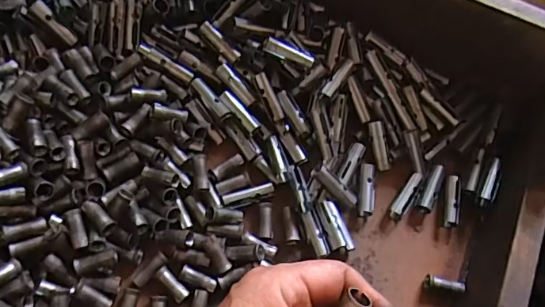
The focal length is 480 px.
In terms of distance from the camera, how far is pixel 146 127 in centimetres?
33.3

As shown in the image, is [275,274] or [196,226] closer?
[275,274]

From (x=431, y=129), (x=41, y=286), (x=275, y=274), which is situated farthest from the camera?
(x=431, y=129)

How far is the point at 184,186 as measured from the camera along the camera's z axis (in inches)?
12.92

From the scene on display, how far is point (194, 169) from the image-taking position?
33.2 cm

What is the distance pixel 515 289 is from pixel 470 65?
0.595 ft

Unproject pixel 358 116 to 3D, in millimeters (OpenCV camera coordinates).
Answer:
(65, -28, 364)

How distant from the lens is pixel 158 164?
0.331 m

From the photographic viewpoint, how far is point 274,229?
334mm

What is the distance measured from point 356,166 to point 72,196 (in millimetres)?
196

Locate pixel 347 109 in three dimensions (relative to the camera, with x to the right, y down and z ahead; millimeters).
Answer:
(56, -33, 360)

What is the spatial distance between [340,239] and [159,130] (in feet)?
0.480

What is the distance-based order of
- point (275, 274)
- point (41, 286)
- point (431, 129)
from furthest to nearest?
1. point (431, 129)
2. point (41, 286)
3. point (275, 274)

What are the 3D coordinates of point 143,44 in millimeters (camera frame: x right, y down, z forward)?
(-95, -81, 356)

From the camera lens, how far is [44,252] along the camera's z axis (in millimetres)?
299

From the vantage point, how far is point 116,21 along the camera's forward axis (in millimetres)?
348

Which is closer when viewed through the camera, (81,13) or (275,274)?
(275,274)

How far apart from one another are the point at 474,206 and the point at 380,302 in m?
0.156

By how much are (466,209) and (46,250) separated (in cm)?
28.7

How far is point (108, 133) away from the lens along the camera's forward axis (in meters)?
0.326

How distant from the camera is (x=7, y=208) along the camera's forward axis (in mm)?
292

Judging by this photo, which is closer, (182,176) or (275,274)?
(275,274)

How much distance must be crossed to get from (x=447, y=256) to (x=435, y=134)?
0.301 ft
